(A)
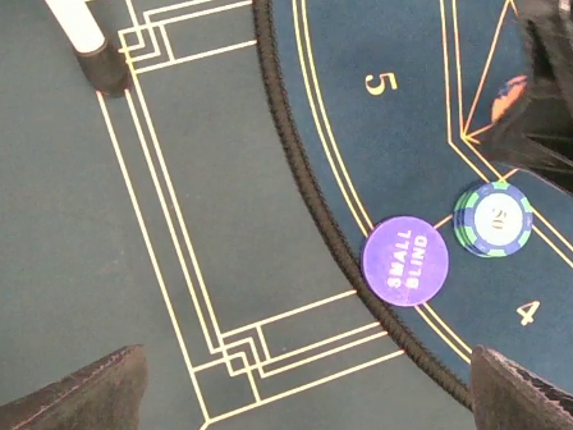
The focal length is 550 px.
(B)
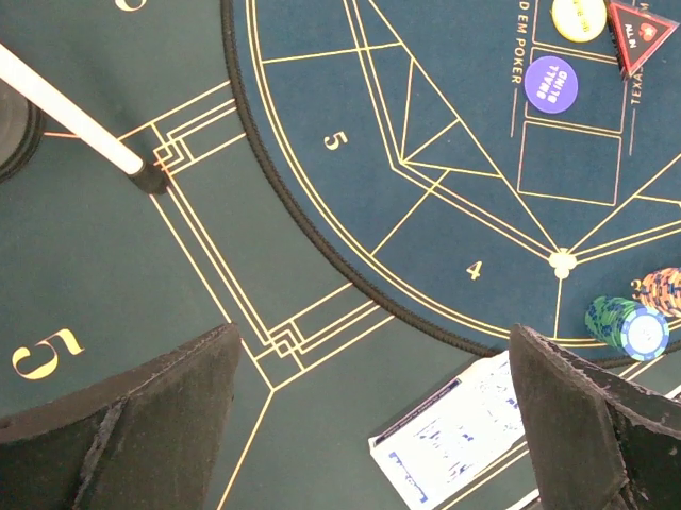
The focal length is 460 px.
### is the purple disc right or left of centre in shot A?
Right.

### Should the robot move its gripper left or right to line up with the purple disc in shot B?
Right.

